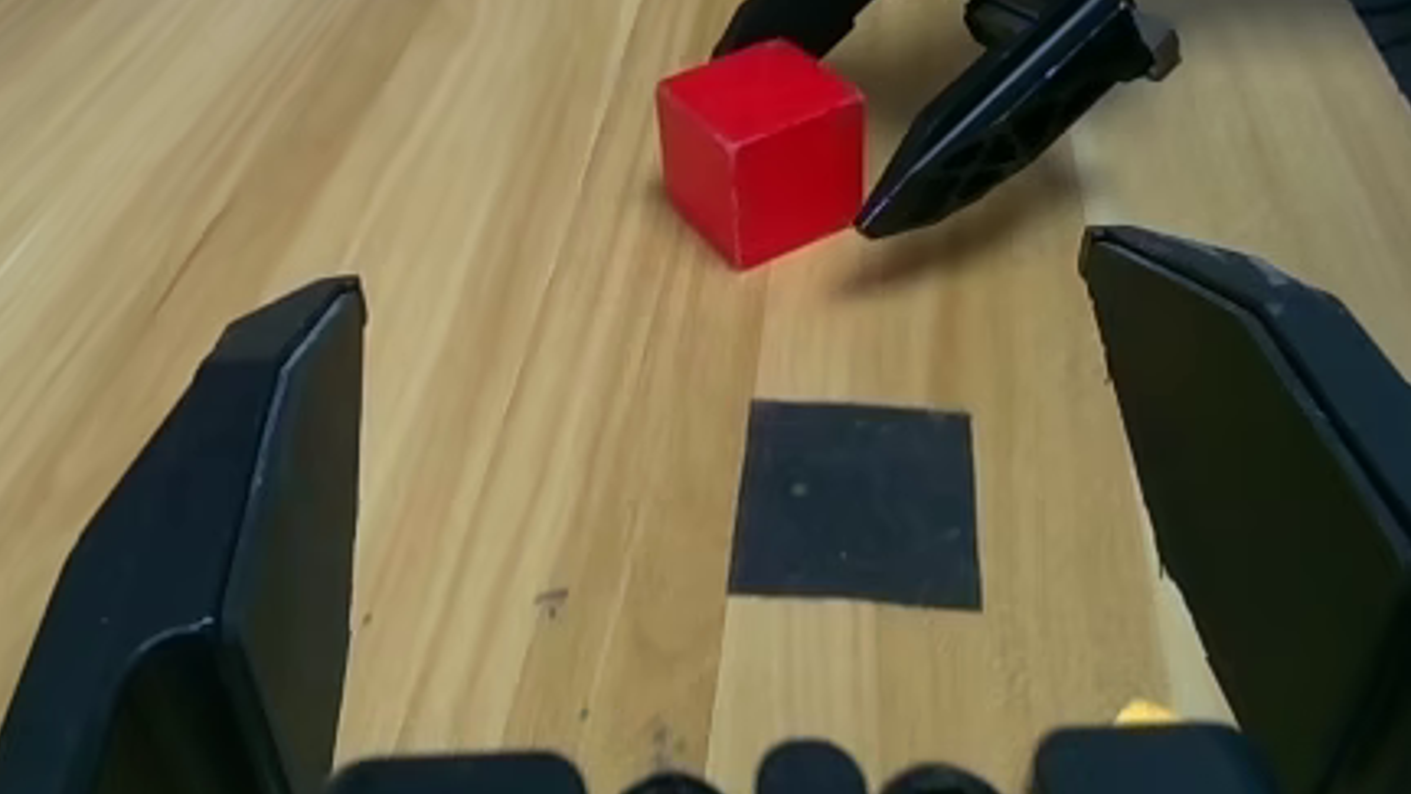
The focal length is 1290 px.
Q1. Tell me the distance between the camera and the red block.
a) 1140 mm b) 486 mm c) 318 mm d) 745 mm
A1. c

Q2. Could you tell me the width of the red block?
a) 25 mm b) 84 mm c) 37 mm d) 56 mm
A2. d

